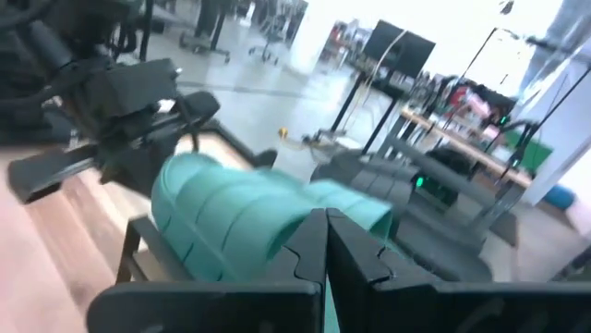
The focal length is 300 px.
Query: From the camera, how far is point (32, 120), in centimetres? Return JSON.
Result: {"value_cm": 45.1}
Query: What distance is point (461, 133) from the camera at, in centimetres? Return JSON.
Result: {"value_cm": 295.5}
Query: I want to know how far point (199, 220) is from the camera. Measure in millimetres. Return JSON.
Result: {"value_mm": 183}
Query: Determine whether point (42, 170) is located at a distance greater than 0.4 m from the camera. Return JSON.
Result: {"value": false}
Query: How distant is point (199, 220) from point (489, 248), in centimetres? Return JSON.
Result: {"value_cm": 369.8}
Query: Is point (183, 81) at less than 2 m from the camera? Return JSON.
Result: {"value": false}
